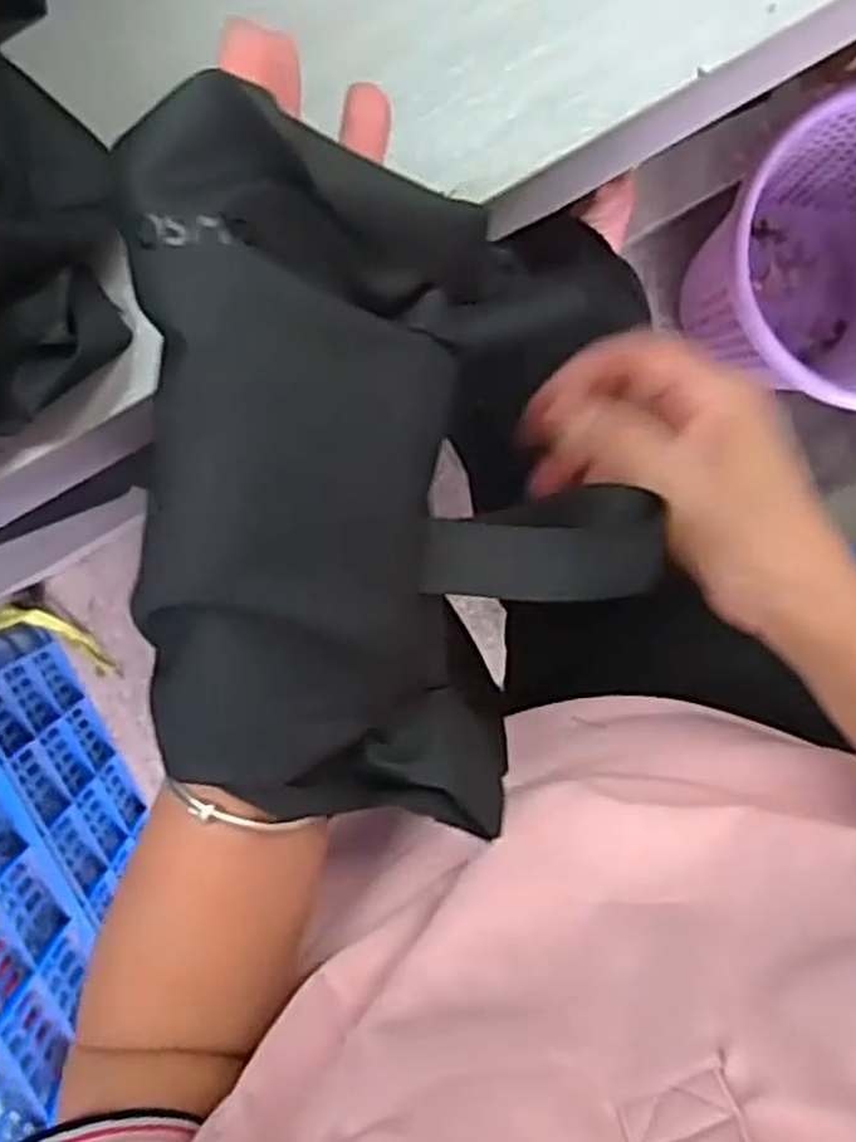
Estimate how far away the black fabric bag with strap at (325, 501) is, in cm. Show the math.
Opposite edges: (268, 95), (268, 815)
Actual size ≈ 22.0 cm
Apparent size = 815 - 95 = 720 px
Focal length ≈ 940 px
Distance from the camera = focal length × actual size / apparent size = 940 × 22.0 / 720 = 28.7 cm
